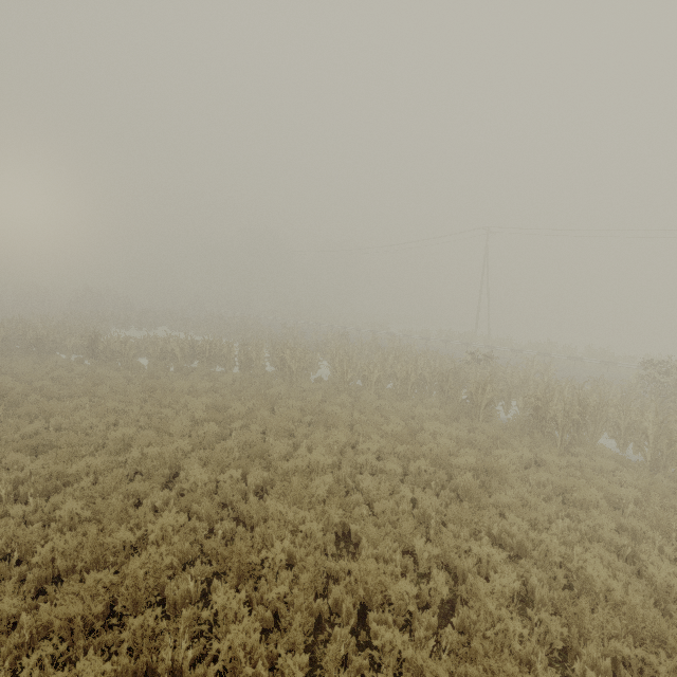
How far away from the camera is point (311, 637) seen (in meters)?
4.18

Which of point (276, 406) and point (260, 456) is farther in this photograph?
point (276, 406)

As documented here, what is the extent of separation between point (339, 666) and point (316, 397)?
9.24m

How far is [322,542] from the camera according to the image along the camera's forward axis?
600 cm

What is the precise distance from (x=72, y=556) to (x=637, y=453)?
15057 mm

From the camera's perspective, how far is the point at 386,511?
6629 millimetres

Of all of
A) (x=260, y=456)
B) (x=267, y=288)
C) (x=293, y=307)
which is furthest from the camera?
(x=267, y=288)

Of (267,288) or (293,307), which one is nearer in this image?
(293,307)

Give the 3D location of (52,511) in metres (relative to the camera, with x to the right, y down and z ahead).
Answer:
(-5.32, 3.22, 6.30)

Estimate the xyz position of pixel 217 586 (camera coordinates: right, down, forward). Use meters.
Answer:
(-1.80, 3.69, 5.04)

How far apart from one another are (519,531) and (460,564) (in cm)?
160

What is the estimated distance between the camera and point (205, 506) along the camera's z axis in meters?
6.48

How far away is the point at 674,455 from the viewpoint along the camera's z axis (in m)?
9.78

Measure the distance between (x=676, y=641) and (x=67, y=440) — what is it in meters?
12.1

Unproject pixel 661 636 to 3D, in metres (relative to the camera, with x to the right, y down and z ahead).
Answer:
(4.37, 4.03, 4.58)

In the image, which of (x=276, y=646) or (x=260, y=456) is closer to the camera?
(x=276, y=646)

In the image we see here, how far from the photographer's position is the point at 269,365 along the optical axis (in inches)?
890

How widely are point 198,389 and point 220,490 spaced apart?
24.8ft

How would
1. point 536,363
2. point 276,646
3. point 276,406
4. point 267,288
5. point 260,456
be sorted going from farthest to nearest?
point 267,288
point 536,363
point 276,406
point 260,456
point 276,646

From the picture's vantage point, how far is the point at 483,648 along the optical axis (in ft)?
14.2

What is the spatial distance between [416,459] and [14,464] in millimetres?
9659

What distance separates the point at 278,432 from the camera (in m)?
10.5
